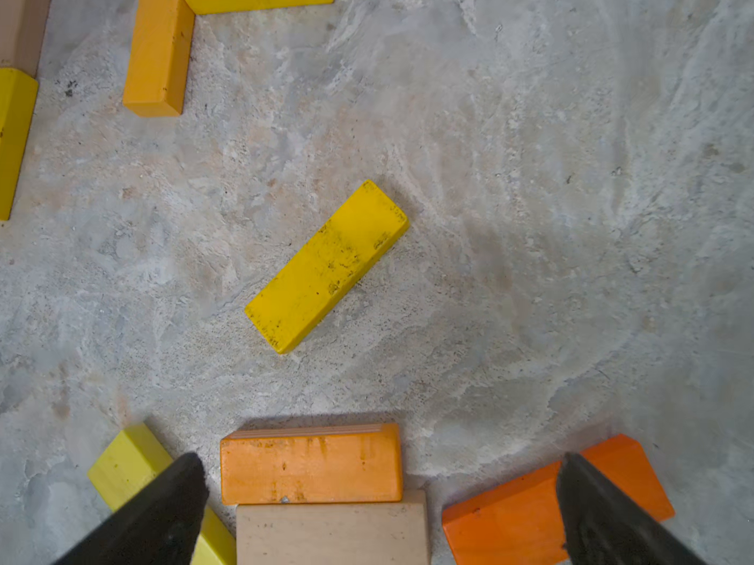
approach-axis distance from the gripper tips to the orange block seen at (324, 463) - 5 centimetres
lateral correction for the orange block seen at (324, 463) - left
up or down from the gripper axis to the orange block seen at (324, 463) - down
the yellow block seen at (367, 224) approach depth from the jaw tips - 11 centimetres
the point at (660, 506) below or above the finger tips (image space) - below
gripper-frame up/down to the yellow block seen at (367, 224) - up: 2 centimetres
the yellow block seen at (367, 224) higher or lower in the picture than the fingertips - higher
